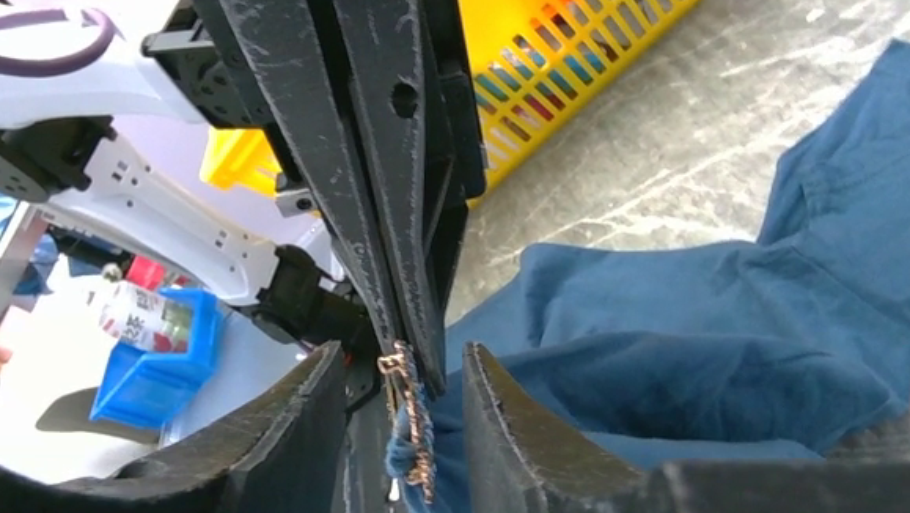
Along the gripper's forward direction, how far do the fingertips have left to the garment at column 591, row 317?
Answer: About 184 millimetres along the axis.
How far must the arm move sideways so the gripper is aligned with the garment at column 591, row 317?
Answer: About 125 millimetres to the right.
